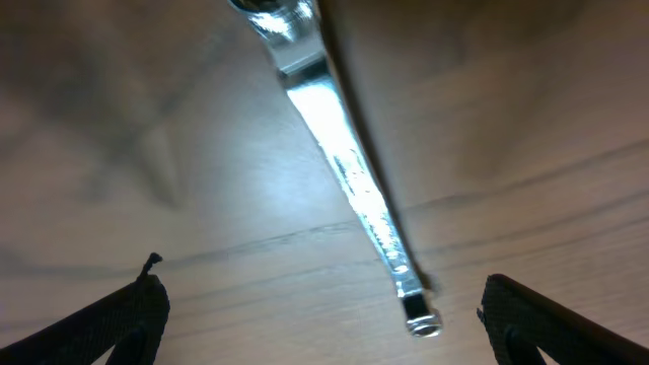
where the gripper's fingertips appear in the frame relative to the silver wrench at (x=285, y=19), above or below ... Below.
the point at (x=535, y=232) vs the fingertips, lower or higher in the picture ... Higher.
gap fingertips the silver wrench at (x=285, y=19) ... 7.4 centimeters.
